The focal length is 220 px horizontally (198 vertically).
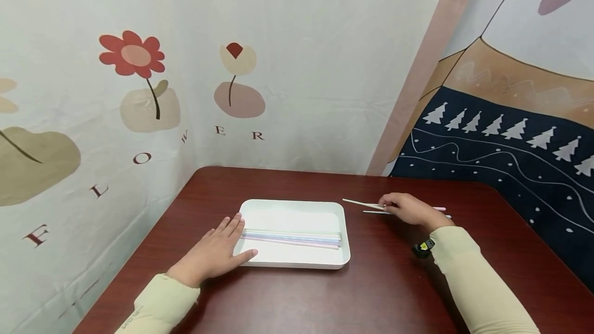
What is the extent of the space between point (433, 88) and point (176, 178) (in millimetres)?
739

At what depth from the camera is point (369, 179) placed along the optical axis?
74.1 cm

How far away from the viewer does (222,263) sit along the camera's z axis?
1.355 ft

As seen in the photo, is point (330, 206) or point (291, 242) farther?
point (330, 206)

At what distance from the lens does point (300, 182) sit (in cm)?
72.8

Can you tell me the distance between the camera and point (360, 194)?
0.681 metres

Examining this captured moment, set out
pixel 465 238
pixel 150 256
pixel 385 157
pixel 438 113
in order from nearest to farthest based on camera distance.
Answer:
pixel 465 238
pixel 150 256
pixel 438 113
pixel 385 157

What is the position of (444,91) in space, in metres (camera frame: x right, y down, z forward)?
(0.355, -0.212, 0.558)

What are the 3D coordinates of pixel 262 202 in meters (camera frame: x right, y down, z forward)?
(-0.116, 0.109, 0.593)

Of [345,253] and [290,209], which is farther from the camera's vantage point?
[290,209]

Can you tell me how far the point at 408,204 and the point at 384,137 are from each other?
23.9 centimetres

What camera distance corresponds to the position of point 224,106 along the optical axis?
615 millimetres

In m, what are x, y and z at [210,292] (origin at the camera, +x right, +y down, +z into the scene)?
(-0.191, 0.280, 0.439)

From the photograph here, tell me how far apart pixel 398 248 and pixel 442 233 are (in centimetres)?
13.7

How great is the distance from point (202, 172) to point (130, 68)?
372mm

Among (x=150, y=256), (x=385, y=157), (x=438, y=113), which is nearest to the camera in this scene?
(x=150, y=256)

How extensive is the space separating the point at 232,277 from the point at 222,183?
0.329 meters

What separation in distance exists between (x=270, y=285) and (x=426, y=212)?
0.368 meters

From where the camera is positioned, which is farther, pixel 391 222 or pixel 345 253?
pixel 391 222

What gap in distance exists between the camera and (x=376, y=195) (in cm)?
67.4

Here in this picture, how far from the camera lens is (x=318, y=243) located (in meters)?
0.528

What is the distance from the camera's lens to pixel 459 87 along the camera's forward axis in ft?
1.788

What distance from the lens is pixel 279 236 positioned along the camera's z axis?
1.757 ft
